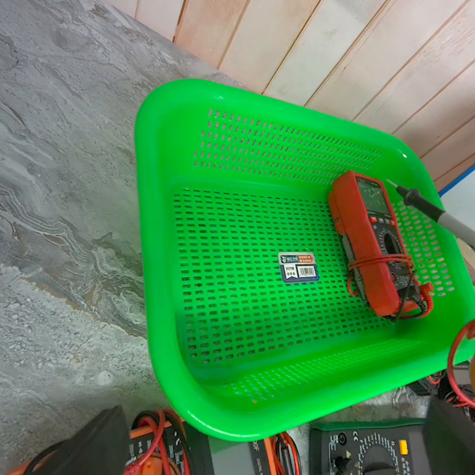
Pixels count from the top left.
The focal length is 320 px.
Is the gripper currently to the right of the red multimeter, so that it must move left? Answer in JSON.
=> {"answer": false}
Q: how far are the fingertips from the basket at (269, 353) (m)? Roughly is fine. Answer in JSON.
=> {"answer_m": 0.23}
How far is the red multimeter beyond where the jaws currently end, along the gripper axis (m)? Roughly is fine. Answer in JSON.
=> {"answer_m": 0.22}
